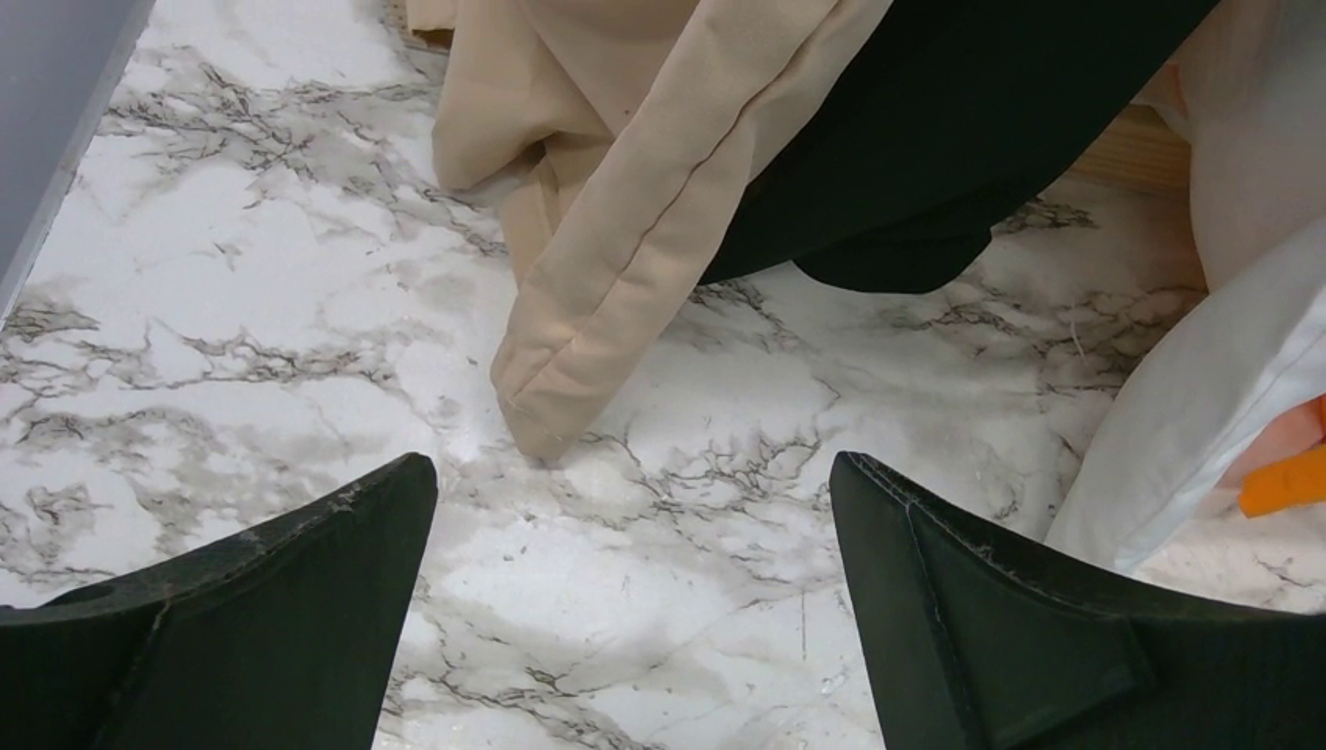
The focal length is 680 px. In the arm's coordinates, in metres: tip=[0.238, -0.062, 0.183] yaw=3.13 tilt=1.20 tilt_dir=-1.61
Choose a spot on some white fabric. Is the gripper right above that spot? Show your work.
White fabric: at (1231, 371)
Spot straight below the gripper: (618, 545)
Error right in the picture ≈ 0.188 m
Error up in the picture ≈ 0.040 m
Picture right, in the arm's axes = (cos(yaw), sin(yaw)) = (cos(3.13), sin(3.13)) = (-1.000, 0.012)
Picture up, in the arm's axes = (-sin(yaw), cos(yaw)) = (-0.012, -1.000)
Move = error right × picture right + error up × picture up = 0.188 × (-1.000, 0.012) + 0.040 × (-0.012, -1.000) = (-0.188, -0.038) m
Target = tip + move = (0.238, -0.062) + (-0.188, -0.038) = (0.050, -0.100) m
Distance to move = √((-0.188)² + (-0.038)²) = 0.192 m
Lined up (within 0.02 m)? 0.192 ≥ 0.02, so no
